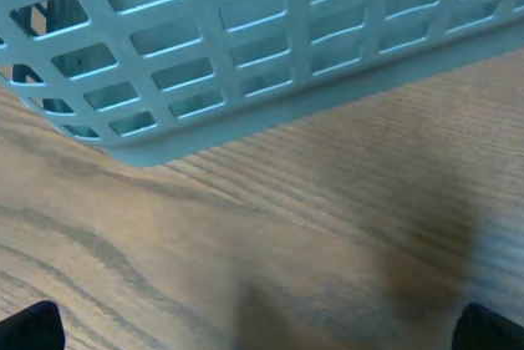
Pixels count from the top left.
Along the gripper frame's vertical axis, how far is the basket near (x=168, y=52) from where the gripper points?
up by 4.8 cm
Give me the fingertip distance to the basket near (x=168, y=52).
11.4 cm
